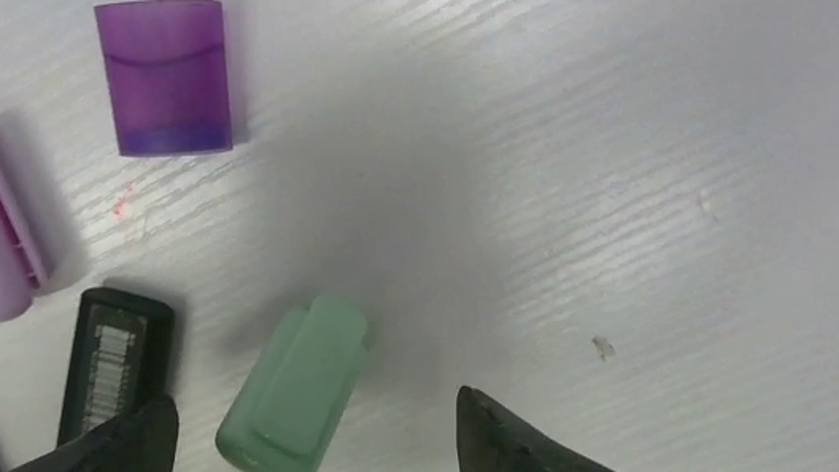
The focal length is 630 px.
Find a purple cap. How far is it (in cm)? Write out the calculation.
Location: (162, 75)
Edge pixels: (158, 0), (171, 154)
Size in the image = √((171 − 158)² + (154 − 0)²) = 155 px
True size ≈ 3.0 cm
Depth = focal length × true size ÷ size in the image = 630 × 3.0 ÷ 155 = 12.2 cm
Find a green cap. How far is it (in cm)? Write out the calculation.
Location: (294, 393)
Edge pixels: (255, 367), (343, 411)
Size in the image = √((343 − 255)² + (411 − 367)²) = 98 px
True size ≈ 2.4 cm
Depth = focal length × true size ÷ size in the image = 630 × 2.4 ÷ 98 = 15.4 cm
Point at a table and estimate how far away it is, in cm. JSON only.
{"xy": [652, 131], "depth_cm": 13.9}
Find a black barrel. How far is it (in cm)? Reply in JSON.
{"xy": [115, 356], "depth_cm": 15.5}
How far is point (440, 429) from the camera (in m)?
0.169
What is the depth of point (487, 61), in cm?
13.7
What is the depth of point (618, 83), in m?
0.136
